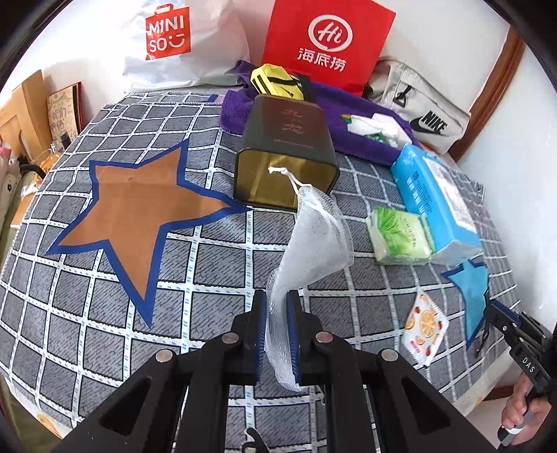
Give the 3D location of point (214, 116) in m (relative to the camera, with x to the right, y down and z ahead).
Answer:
(-0.084, -0.175, 0.252)

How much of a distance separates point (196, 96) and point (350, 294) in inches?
14.43

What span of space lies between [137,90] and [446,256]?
0.573 metres

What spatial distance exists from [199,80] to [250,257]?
0.339m

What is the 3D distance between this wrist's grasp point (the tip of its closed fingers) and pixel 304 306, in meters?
0.033

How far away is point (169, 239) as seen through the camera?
15.5 centimetres

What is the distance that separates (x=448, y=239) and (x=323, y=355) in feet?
0.647

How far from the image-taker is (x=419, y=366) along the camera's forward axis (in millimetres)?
144

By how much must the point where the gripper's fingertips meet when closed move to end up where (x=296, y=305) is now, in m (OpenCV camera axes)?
(0.010, -0.004, -0.029)

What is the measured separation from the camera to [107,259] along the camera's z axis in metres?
0.134

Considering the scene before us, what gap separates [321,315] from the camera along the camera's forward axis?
0.498ft

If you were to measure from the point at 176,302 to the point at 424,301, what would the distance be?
0.741ft

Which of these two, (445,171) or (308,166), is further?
(445,171)

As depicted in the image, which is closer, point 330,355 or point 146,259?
point 330,355

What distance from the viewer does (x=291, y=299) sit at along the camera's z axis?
10.8 cm

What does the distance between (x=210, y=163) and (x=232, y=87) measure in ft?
0.812

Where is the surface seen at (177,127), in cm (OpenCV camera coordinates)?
(-12.9, -15.2, 23.2)

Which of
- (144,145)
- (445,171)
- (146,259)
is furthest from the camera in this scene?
(445,171)

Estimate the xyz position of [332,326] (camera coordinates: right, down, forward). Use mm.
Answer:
(44, 64, 150)

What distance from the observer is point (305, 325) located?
0.085 meters

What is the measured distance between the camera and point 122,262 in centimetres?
13.6

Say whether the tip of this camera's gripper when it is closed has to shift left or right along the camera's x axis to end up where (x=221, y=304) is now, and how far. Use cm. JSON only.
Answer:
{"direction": "left", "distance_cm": 3.7}

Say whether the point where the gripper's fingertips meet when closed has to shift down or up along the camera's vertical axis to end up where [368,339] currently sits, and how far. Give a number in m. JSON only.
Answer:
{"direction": "down", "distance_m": 0.045}

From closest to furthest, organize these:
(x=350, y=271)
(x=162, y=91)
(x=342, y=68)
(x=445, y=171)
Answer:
1. (x=350, y=271)
2. (x=445, y=171)
3. (x=162, y=91)
4. (x=342, y=68)

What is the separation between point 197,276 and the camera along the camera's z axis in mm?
147

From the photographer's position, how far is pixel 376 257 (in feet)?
0.620

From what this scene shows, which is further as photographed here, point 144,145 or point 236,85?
point 236,85
